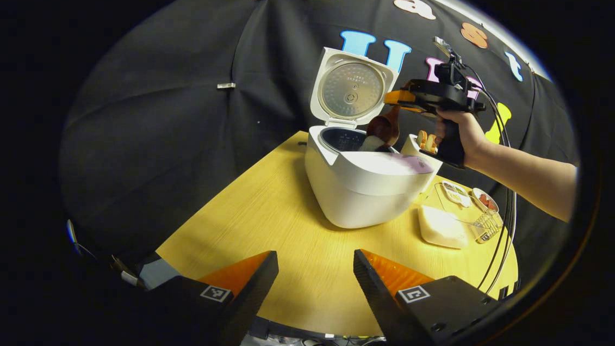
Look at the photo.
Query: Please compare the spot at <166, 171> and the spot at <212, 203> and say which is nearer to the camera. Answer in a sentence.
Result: The spot at <212, 203> is closest.
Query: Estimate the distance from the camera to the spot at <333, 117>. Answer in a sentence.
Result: I'd estimate 47.8 cm.
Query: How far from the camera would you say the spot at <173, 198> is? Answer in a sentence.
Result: It's 62.0 cm away.
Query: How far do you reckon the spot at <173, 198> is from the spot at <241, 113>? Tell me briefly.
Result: Looks like 56.9 cm.
